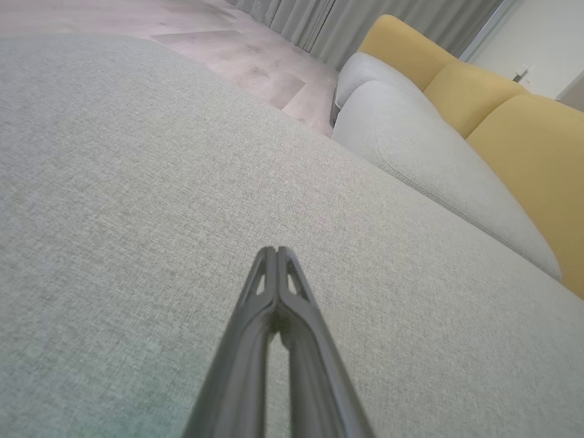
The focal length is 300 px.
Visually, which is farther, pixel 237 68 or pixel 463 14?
pixel 463 14

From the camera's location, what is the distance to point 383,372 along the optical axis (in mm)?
166

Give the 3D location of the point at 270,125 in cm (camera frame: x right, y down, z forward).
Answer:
(-2.4, -10.4, 33.6)

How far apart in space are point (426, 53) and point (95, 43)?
2.739 metres

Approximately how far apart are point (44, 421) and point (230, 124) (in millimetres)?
255

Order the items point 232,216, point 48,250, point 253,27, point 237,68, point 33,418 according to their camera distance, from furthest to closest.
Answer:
point 253,27, point 237,68, point 232,216, point 48,250, point 33,418

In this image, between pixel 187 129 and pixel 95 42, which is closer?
pixel 187 129

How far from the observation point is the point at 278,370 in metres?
0.139

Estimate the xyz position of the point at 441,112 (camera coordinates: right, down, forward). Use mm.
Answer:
(938, -669, 1933)

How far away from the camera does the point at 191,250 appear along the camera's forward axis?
16.2 centimetres

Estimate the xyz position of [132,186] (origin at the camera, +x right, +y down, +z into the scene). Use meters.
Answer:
(-0.095, -0.020, 0.173)

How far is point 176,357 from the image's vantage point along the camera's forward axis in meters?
0.124

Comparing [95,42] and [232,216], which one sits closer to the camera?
[232,216]

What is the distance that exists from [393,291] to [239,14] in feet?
11.432

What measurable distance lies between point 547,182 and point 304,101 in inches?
51.97

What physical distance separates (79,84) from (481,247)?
1.462ft

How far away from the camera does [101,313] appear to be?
121 millimetres

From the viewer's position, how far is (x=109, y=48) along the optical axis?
29.9 centimetres

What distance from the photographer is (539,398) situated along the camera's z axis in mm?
212

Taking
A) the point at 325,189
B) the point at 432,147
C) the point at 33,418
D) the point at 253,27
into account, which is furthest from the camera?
the point at 253,27

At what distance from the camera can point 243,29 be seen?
2549 millimetres

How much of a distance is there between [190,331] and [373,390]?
101 mm

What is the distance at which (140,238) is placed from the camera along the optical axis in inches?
5.98
